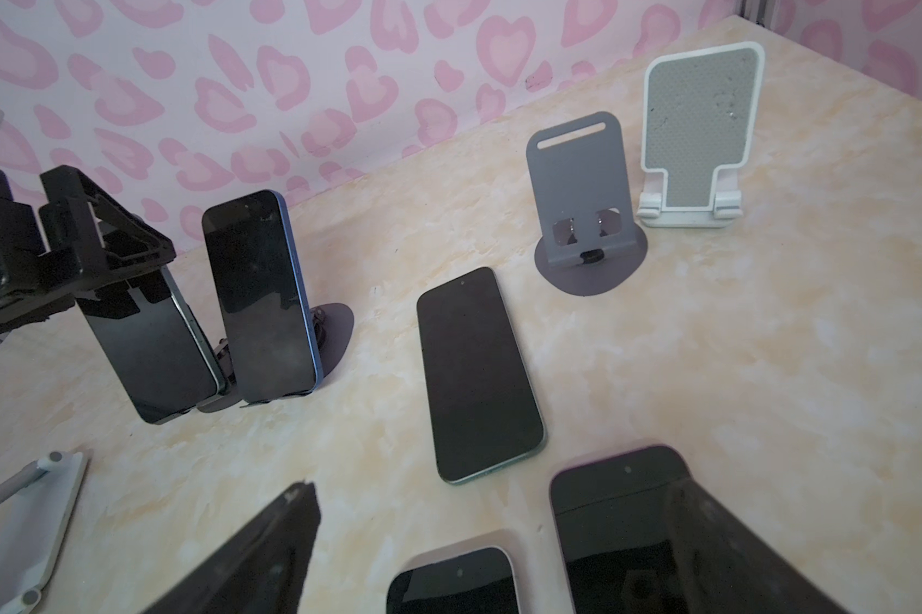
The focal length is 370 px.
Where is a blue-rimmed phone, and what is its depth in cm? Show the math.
Pixel: (263, 299)
Edge pixels: (238, 198), (286, 396)
Apparent size = sqrt((286 - 238)^2 + (396 - 198)^2) = 204 px
Real size: about 14.5 cm
Distance from the camera = focal length * real size / apparent size = 370 * 14.5 / 204 = 26.3 cm
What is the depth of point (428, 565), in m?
0.193
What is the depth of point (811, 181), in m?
0.266
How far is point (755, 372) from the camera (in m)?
0.205
